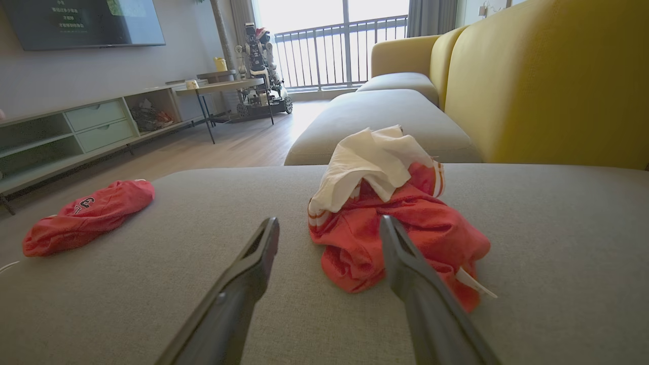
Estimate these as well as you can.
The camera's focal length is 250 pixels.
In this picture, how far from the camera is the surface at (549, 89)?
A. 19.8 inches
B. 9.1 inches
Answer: A
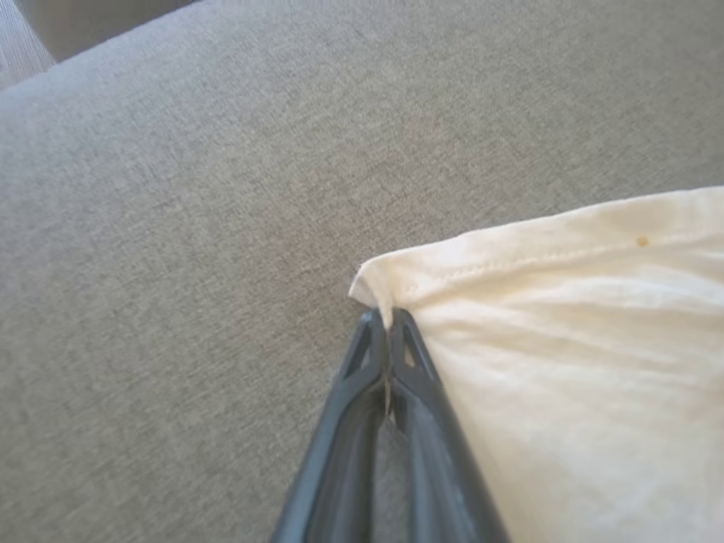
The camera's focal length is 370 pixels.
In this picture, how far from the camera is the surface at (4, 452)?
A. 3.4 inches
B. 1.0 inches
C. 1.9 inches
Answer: A
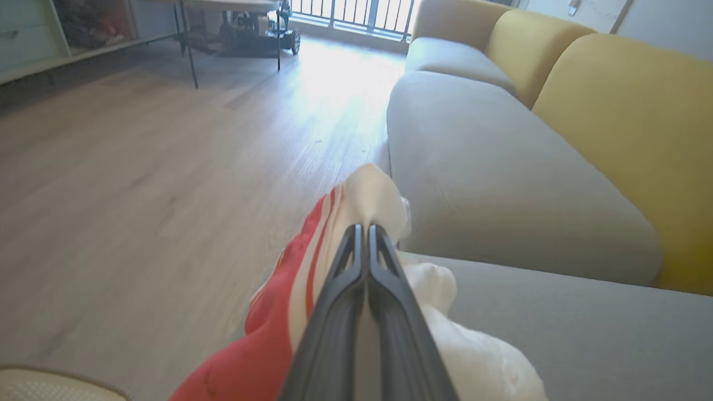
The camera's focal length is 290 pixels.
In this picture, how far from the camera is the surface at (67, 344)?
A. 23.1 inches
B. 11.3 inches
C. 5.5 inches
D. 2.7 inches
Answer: A
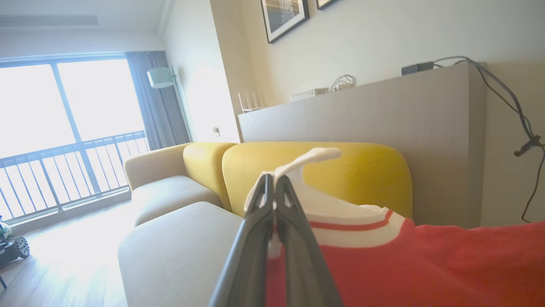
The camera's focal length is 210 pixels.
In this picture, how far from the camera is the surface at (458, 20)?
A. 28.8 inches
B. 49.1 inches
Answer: A
